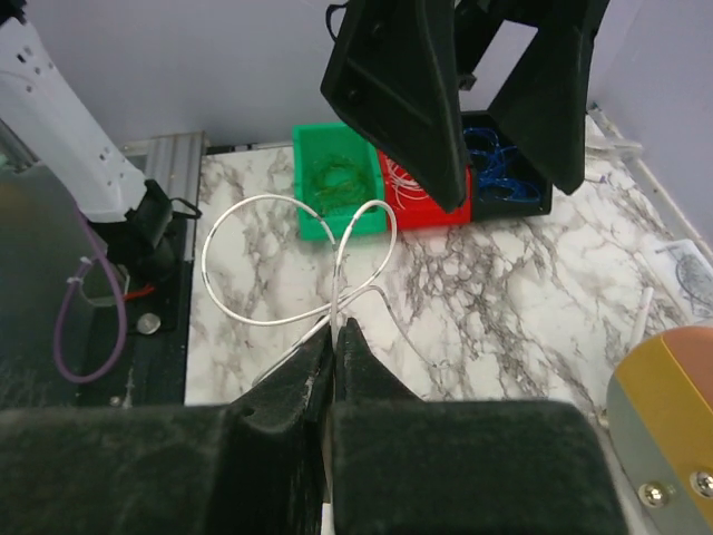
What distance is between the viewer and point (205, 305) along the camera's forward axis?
58.5cm

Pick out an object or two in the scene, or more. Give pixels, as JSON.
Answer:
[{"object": "thin whitish cable", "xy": [270, 323]}]

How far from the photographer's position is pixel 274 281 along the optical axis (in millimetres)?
606

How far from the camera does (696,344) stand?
0.329 meters

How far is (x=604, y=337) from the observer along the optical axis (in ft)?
1.815

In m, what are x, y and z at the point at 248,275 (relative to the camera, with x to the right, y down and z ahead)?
(-0.155, 0.007, 0.612)

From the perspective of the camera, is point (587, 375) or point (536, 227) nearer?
point (587, 375)

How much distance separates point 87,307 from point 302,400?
0.617 metres

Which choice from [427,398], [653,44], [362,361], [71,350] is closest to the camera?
[362,361]

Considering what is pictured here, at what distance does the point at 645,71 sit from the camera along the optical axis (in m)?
0.712

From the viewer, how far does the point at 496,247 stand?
0.634 m

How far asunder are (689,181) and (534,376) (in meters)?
0.413

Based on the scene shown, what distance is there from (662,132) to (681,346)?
50.6cm

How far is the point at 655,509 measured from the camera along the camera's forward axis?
1.344ft

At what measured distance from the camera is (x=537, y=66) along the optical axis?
23.5 centimetres

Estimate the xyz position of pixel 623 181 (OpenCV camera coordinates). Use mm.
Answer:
(431, -146, 707)

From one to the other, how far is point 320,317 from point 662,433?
38.1cm

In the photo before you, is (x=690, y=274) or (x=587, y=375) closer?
(x=587, y=375)
